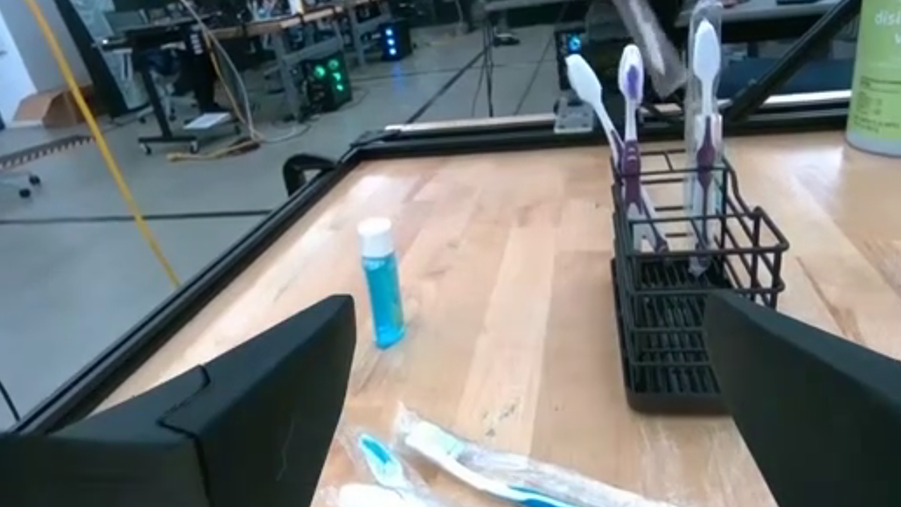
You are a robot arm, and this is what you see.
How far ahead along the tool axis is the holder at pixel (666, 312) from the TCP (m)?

0.226 m

